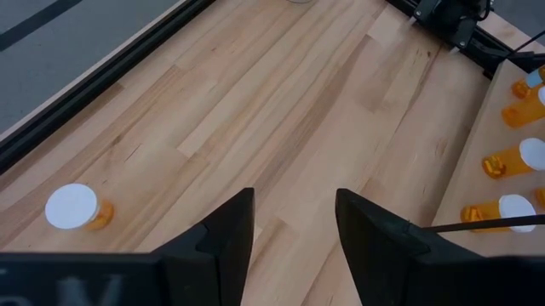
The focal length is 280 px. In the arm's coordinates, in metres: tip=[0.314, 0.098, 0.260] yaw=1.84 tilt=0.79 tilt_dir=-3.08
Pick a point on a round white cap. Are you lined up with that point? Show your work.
Round white cap: at (532, 145)
Going straight down, the gripper lands at: (239, 255)
Error right in the image ≈ 0.382 m
Error up in the image ≈ 0.136 m
Image right, in the arm's axes = (cos(yaw), sin(yaw)) = (cos(1.84), sin(1.84)) = (-0.266, 0.964)
Image up, in the arm's axes = (-sin(yaw), cos(yaw)) = (-0.964, -0.266)
Move = error right * image right + error up * image up = 0.382 * (-0.266, 0.964) + 0.136 * (-0.964, -0.266) = (-0.233, 0.332) m
Target = tip + move = (0.314, 0.098) + (-0.233, 0.332) = (0.081, 0.430) m
Length of the move = sqrt((-0.233)^2 + 0.332^2) = 0.406 m
Lined up (within 0.02 m)? 0.406 >= 0.02, so no
